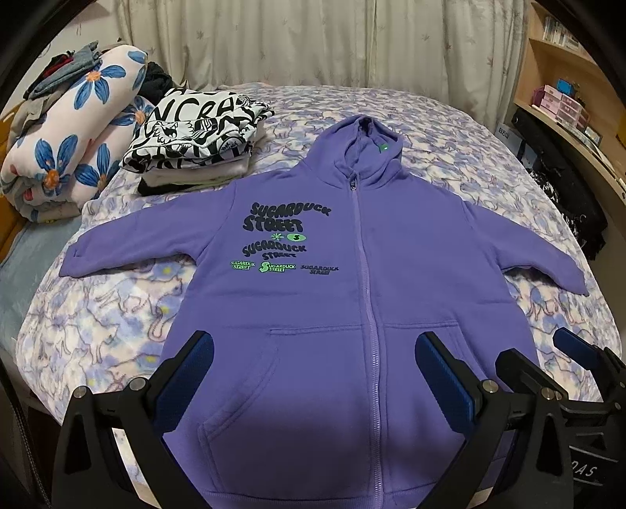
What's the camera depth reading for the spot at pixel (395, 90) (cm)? Roughly 98.5 cm.
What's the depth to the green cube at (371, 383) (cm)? No green cube visible.
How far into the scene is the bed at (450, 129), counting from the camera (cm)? Roughly 70.1 cm.
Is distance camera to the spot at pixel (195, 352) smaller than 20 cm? Yes.
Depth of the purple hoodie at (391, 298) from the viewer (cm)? Roughly 29.6 cm.
